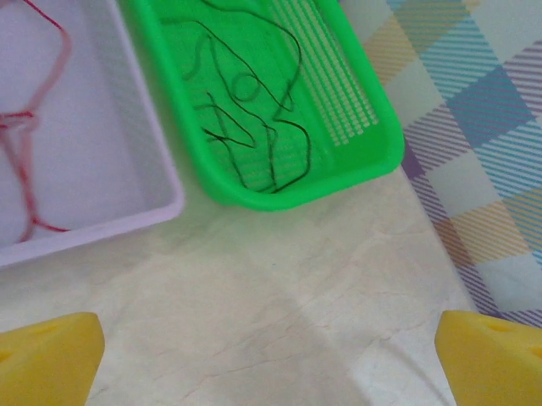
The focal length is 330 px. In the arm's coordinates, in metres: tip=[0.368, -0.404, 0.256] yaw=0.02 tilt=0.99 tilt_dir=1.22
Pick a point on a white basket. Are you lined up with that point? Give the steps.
White basket: pixel (106, 179)
Spot straight below the gripper: (133, 350)
Error right in the image ~ -0.048 m
Error up in the image ~ 0.147 m
Image right, in the arm's axes = (cos(yaw), sin(yaw)) = (cos(0.02), sin(0.02)) = (1.000, 0.020)
Image up, in the arm's axes = (-sin(yaw), cos(yaw)) = (-0.020, 1.000)
Move = error right * image right + error up * image up = -0.048 * (1.000, 0.020) + 0.147 * (-0.020, 1.000) = (-0.051, 0.146) m
Goal = tip + move = (0.368, -0.404) + (-0.051, 0.146) = (0.317, -0.258) m
Distance to move = sqrt((-0.051)**2 + 0.146**2) = 0.155 m
Lined up (within 0.02 m)? 0.155 >= 0.02, so no
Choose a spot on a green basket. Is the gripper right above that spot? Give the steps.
Green basket: pixel (286, 118)
Spot straight below the gripper: (133, 350)
Error right in the image ~ 0.148 m
Error up in the image ~ 0.287 m
Image right, in the arm's axes = (cos(yaw), sin(yaw)) = (cos(0.02), sin(0.02)) = (1.000, 0.020)
Image up, in the arm's axes = (-sin(yaw), cos(yaw)) = (-0.020, 1.000)
Move = error right * image right + error up * image up = 0.148 * (1.000, 0.020) + 0.287 * (-0.020, 1.000) = (0.142, 0.290) m
Goal = tip + move = (0.368, -0.404) + (0.142, 0.290) = (0.510, -0.114) m
Distance to move = sqrt(0.142**2 + 0.290**2) = 0.323 m
Lined up (within 0.02 m)? 0.323 >= 0.02, so no
